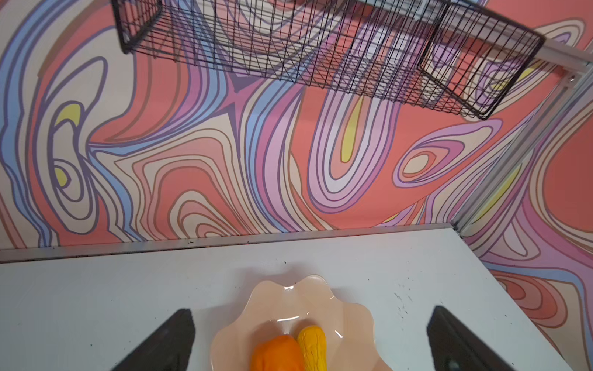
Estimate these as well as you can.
[request] Need depth of the yellow gourd at 313,364 from the camera. Give it in mm. Number only.
[reply] 343
[request] Give the depth of the peach fruit bowl at 354,349 relative to the camera. Give it in mm. Number only.
[reply] 386
[request] Estimate the distance between the camera and pixel 523,188. Give it in mm. Number only.
[reply] 601
[request] Which would the camera see as farther away: pixel 90,347 or pixel 503,327?
[reply] pixel 503,327
